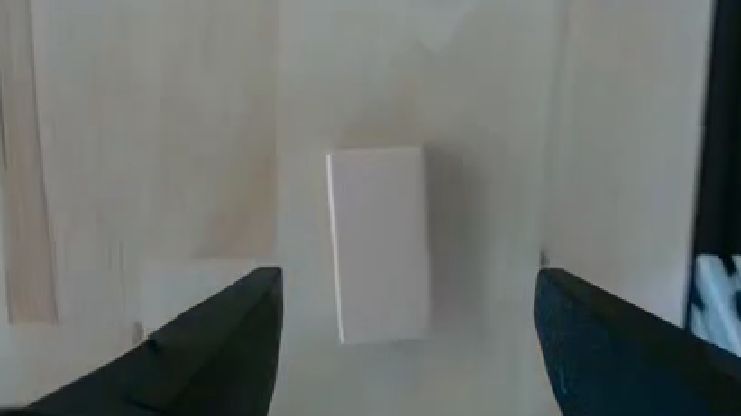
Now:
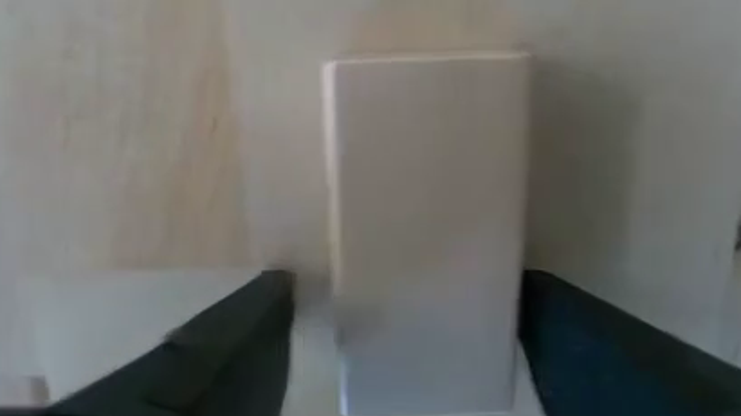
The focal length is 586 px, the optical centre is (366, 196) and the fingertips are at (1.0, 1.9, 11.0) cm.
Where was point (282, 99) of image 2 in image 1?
[303, 170]
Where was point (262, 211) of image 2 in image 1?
[289, 231]
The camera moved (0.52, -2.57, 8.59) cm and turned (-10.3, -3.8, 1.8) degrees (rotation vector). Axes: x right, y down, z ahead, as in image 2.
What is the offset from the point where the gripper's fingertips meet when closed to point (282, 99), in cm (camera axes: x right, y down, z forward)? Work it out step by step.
In image 1: (303, 170)
Lens distortion: small
With the camera's turn undone = (303, 170) rotated by (10.3, 3.8, -1.8) degrees = (339, 64)
Parallax in x = 339 - 282 = 57 px
Pixels from centre = 339 - 366 = -27 px
Depth = (focal length * move right - pixels from centre * move ahead) / parallax = (586 * 0.52 - (-27) * 8.59) / 57 = (304.72 - (-231.93)) / 57 = 536.65 / 57 = 9.4 cm
Right of the camera = (x - centre x) * depth / focal length = (282 - 366) * 9.4 / 586 = -1.3 cm
Down from the camera = (y - centre y) * depth / focal length = (99 - 196) * 9.4 / 586 = -1.6 cm
From the fingertips = (right, down, depth) - fingertips = (-1.3, -1.6, 9.4) - (1.0, 1.9, 11.0) = (-2.3, -3.5, -1.6) cm
Between the fingers? no
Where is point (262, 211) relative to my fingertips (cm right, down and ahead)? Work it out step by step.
In image 1: (289, 231)
Lens distortion: small
With the camera's turn undone = (289, 231) rotated by (10.3, 3.8, -1.8) degrees = (328, 127)
Parallax in y = 127 - 211 = -84 px
Pixels from centre = 127 - 196 = -69 px
Depth = (focal length * move down - pixels from centre * move ahead) / parallax = (586 * (-2.57) - (-69) * 8.59) / (-84) = (-1506.02 - (-592.71)) / (-84) = -913.31 / (-84) = 10.9 cm
Right of the camera = (x - centre x) * depth / focal length = (262 - 366) * 10.9 / 586 = -1.9 cm
Down from the camera = (y - centre y) * depth / focal length = (211 - 196) * 10.9 / 586 = 0.3 cm
From the fingertips = (right, down, depth) - fingertips = (-1.9, 0.3, 10.9) - (1.0, 1.9, 11.0) = (-2.9, -1.6, -0.1) cm
Between the fingers? maybe
